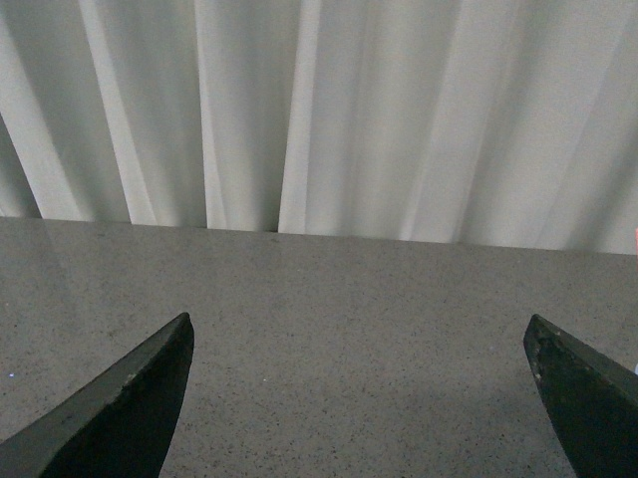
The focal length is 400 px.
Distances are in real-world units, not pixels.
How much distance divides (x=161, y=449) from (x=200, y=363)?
1.194 ft

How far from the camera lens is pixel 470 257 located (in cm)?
62.5

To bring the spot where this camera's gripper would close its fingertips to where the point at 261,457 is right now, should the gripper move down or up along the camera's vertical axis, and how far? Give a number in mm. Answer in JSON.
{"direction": "down", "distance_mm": 161}

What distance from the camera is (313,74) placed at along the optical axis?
0.514 m

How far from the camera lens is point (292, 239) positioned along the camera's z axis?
2.173ft

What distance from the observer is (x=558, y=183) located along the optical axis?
0.576 metres

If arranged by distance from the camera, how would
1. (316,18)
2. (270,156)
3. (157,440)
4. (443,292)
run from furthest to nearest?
(270,156) → (443,292) → (316,18) → (157,440)

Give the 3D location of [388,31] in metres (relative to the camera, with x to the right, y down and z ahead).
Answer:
(0.090, -0.276, 0.510)

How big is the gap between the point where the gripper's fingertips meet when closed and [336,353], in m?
0.355

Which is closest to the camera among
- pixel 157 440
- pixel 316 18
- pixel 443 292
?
pixel 157 440

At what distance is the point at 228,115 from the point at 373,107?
205 millimetres

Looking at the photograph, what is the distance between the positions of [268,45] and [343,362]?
0.434m

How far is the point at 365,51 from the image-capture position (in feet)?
1.728

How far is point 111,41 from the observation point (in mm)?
500

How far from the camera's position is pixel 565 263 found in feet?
2.012

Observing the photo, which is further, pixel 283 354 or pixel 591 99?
pixel 591 99

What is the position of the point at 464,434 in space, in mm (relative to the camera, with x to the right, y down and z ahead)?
(132, 173, 359)

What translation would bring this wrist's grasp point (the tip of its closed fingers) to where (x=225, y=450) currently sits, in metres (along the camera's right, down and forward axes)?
(-0.090, 0.157, 0.241)

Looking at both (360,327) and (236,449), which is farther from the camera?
(360,327)

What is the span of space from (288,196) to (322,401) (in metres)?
0.344

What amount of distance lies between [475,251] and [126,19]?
0.596 metres

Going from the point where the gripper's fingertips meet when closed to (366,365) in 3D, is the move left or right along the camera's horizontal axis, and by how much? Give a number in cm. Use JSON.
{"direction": "right", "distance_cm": 4.2}

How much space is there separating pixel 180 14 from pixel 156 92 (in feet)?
0.362

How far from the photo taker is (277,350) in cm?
44.6

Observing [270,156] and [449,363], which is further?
[270,156]

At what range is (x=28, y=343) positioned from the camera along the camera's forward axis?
0.448 metres

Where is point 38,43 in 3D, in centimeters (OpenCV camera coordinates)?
(-38.2, -27.5, 53.8)
